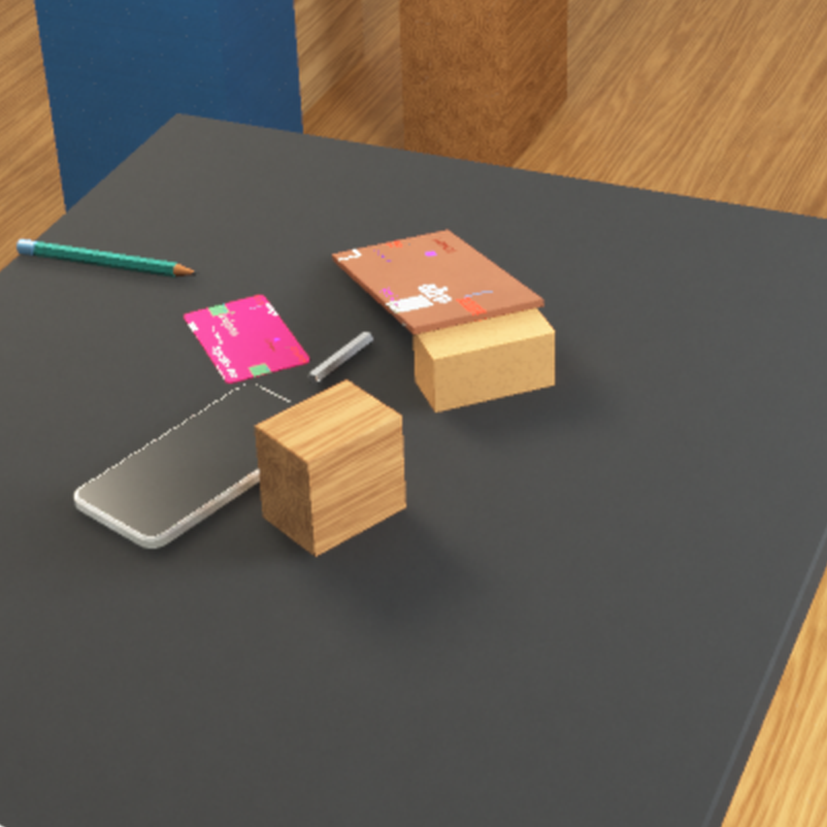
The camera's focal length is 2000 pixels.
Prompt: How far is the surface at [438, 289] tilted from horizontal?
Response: 14°

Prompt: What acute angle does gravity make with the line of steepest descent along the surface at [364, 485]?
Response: 0°

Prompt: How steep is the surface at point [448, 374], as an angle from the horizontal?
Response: 90°

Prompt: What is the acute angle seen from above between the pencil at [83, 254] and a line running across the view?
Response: 19°

